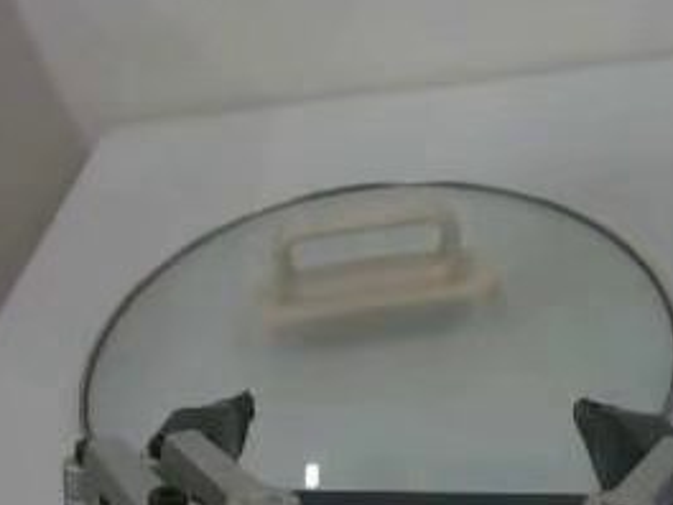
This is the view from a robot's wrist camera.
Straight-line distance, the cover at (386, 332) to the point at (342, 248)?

4.7cm

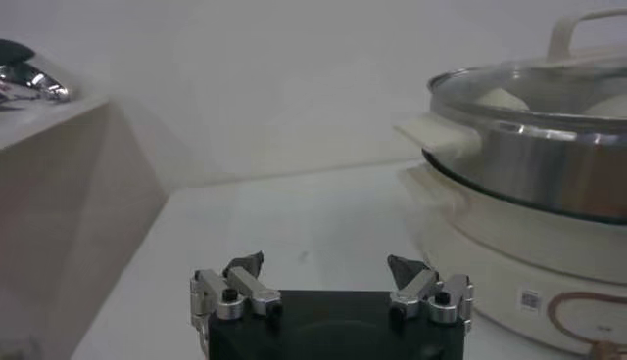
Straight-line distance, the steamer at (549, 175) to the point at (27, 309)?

104.0cm

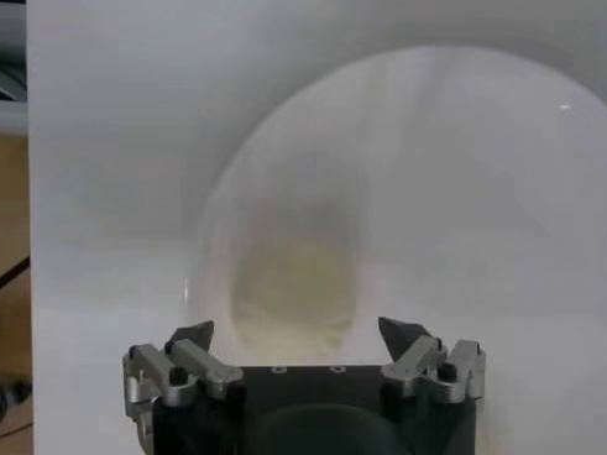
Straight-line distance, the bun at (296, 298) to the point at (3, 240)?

96.4cm

